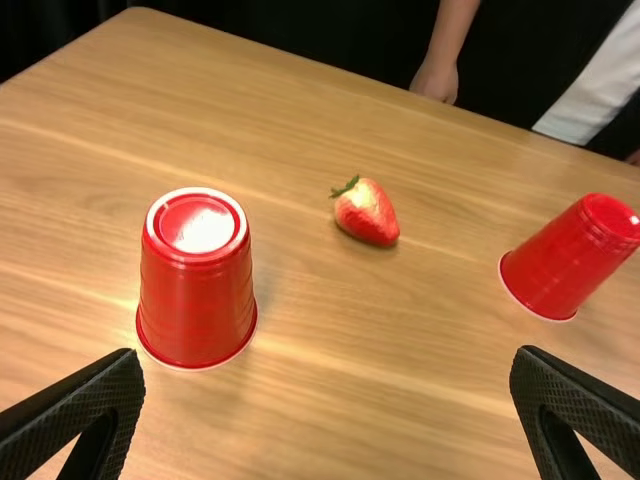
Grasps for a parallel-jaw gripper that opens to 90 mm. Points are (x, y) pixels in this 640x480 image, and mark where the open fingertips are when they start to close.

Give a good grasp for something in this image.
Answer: [[122, 266], [265, 265]]

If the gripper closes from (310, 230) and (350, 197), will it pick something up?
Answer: No

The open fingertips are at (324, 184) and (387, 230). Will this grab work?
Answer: No

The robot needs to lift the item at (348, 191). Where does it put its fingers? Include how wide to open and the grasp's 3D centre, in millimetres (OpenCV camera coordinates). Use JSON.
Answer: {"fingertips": [[327, 212], [401, 224]], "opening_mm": 82, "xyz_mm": [44, -21, 412]}

